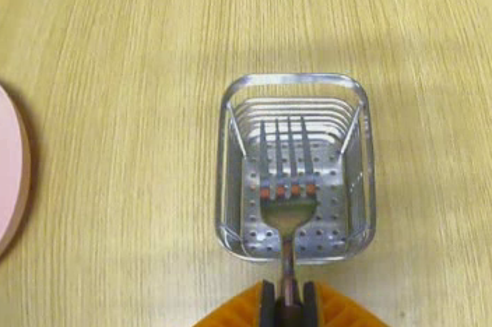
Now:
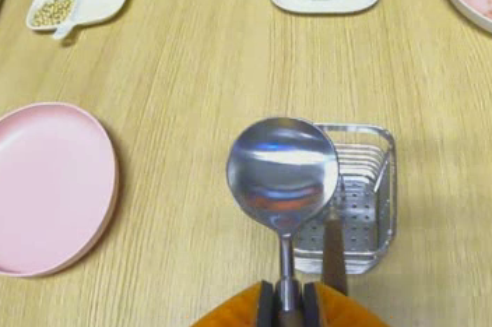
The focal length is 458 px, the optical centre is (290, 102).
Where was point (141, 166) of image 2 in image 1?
[58, 134]
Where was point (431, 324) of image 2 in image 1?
[421, 310]
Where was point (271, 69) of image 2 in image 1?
[207, 3]
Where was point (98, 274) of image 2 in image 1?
[23, 267]
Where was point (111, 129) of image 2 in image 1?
[19, 92]
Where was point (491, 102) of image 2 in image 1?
[474, 36]
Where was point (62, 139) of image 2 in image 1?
out of view
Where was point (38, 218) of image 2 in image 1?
out of view
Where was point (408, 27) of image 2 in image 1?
out of view
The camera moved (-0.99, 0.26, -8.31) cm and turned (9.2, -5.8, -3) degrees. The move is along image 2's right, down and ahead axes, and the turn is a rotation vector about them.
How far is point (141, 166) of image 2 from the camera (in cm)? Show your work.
Same point in image 1: (58, 134)
Lens distortion: too large to triangulate
Depth ≈ 42.2 cm
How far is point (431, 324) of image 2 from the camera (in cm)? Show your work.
Same point in image 1: (421, 310)
Lens distortion: too large to triangulate
Depth ≈ 30.6 cm
